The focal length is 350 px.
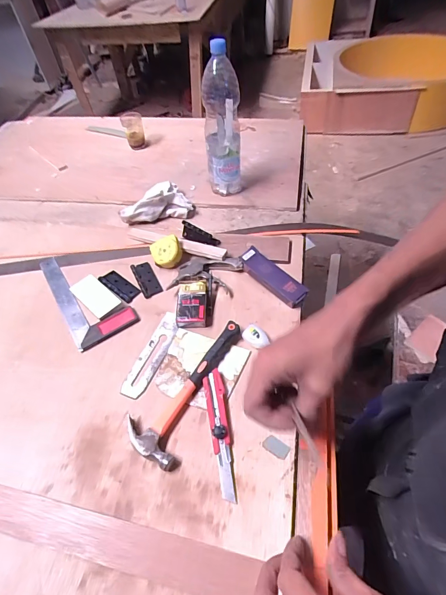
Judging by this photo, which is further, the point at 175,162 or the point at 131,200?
the point at 175,162

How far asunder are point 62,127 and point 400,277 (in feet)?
4.478

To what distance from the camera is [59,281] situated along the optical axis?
787mm

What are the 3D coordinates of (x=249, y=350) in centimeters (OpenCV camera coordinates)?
(4.9, 9.7, 63.9)

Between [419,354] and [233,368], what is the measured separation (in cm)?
72.0

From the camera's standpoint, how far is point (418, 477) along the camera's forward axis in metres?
0.342

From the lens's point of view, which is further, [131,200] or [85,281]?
[131,200]

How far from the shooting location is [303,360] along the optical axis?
1.022 ft

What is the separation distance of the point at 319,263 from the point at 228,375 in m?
1.482

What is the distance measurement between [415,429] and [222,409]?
0.279 m

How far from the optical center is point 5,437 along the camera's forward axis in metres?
0.574

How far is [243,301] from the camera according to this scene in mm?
713

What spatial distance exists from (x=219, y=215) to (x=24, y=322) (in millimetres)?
524

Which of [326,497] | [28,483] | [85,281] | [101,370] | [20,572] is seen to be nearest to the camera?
[326,497]

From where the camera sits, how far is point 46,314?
2.413ft

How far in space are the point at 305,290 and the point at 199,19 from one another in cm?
226.1

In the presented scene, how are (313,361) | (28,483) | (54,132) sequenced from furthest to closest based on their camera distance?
(54,132) > (28,483) > (313,361)

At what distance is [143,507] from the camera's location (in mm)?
493

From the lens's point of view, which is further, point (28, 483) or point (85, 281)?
point (85, 281)

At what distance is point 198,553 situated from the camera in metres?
0.453

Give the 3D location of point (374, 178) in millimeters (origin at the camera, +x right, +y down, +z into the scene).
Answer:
(1034, -811, 2366)

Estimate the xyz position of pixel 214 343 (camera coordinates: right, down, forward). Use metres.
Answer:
(-0.015, 0.083, 0.625)

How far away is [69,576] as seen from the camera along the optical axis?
448 mm
